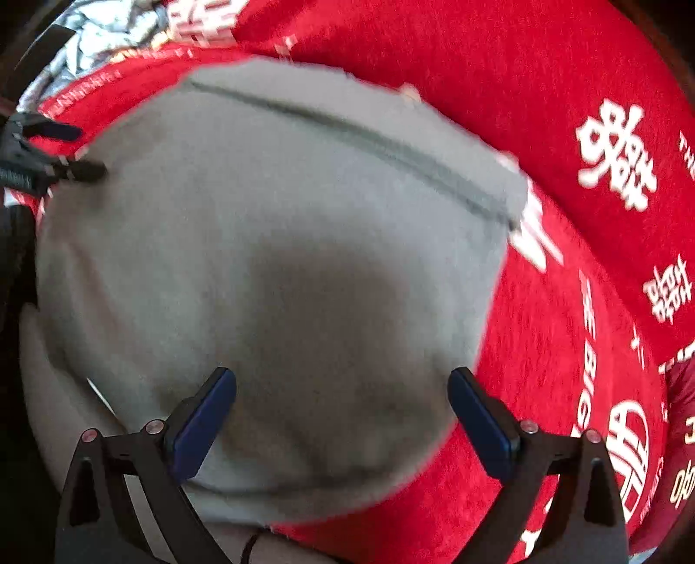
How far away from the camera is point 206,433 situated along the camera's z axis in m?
0.08

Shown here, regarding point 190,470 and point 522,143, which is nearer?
point 190,470

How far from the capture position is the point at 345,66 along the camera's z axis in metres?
0.30

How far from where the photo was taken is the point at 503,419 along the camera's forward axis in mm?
73

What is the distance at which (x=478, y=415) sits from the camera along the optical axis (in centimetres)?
8.3

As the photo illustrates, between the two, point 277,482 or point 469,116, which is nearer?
point 277,482

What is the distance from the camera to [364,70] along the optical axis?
299mm

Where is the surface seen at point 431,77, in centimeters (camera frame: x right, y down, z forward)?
(12.5, -30.5, 26.9)

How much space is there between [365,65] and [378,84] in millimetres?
42

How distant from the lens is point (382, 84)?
30.5 centimetres

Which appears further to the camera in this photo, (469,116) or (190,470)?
(469,116)

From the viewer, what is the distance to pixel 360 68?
0.30 m

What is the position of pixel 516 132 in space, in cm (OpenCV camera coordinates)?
(24.1, -22.4, 26.2)

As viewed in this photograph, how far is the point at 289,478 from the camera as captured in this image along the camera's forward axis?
4.42 inches

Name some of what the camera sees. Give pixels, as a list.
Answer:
- crumpled pale patterned fabric [100,31]

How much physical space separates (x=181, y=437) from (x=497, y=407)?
0.11m

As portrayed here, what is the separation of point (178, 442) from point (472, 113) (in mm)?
434

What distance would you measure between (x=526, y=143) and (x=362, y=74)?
0.26 metres
